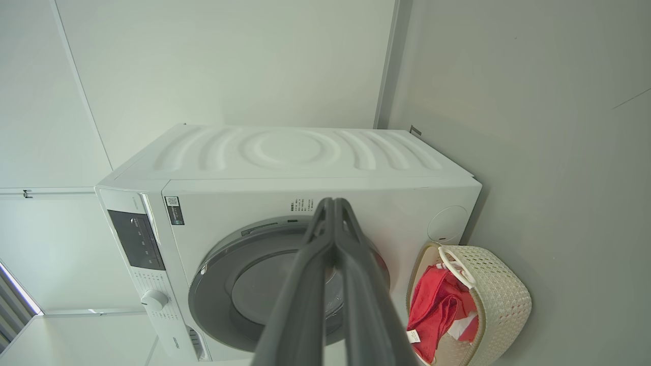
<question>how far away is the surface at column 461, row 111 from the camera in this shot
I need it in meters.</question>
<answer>Somewhere near 0.683 m.</answer>
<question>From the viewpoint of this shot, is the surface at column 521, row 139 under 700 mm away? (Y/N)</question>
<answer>Y.</answer>
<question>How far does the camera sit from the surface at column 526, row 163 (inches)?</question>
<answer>Maybe 19.2 in.</answer>
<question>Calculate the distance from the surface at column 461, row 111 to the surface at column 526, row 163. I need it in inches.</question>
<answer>10.4 in or so.</answer>
